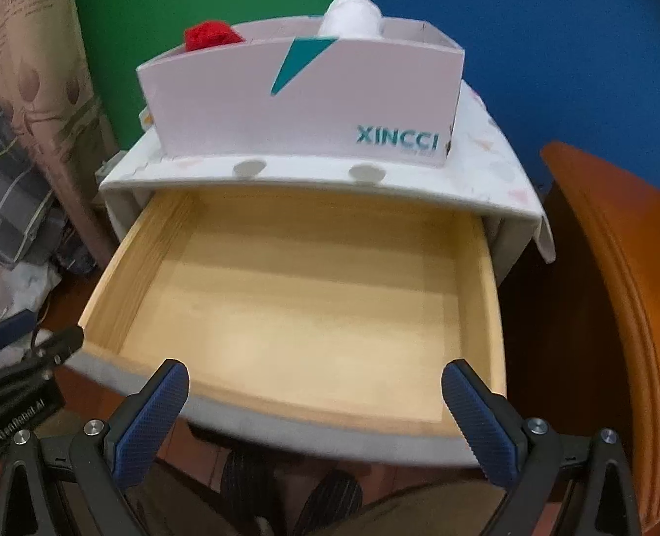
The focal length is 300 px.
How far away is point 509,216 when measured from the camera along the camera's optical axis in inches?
9.18

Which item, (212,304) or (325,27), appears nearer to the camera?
(325,27)

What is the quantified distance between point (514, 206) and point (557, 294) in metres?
0.138

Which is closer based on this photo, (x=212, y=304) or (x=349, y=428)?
(x=349, y=428)

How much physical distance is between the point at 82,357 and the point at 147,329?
0.457ft

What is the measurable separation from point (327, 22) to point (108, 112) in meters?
0.736

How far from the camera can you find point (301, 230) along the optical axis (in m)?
0.400

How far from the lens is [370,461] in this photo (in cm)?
14.3

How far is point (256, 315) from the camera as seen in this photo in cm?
32.7

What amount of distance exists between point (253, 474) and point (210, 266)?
36.2 cm

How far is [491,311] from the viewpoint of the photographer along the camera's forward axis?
0.797ft

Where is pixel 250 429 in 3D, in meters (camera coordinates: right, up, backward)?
(-0.046, -0.094, -0.153)

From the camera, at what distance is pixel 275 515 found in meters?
0.382

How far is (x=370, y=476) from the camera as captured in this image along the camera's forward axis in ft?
1.531

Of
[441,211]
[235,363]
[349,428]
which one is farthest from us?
[441,211]

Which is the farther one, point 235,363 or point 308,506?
point 308,506

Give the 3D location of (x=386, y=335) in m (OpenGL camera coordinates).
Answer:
(0.060, -0.071, -0.311)

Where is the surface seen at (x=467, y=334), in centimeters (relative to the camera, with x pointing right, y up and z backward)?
(14.3, -6.8, -28.5)

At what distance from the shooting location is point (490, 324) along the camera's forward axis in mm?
237

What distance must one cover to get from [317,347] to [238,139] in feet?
0.729

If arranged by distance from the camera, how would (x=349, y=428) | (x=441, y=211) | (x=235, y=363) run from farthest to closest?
(x=441, y=211), (x=235, y=363), (x=349, y=428)

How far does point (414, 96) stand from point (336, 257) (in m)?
0.216

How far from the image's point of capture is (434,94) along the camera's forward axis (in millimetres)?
201
